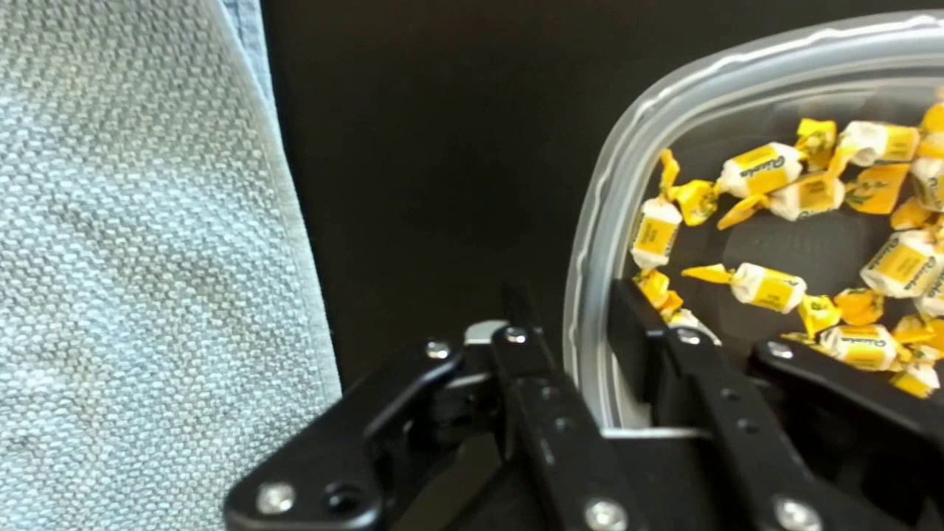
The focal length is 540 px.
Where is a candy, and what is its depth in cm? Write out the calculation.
Location: (765, 288)
Edges: (738, 300), (748, 263)
Apparent size = sqrt((748 - 738)^2 + (300 - 263)^2) = 38 px
Actual size: about 1.3 cm
Distance = focal length * actual size / apparent size = 540 * 1.3 / 38 = 18.5 cm
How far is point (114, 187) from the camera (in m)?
0.192
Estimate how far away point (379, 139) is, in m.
0.197
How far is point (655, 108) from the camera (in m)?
0.162
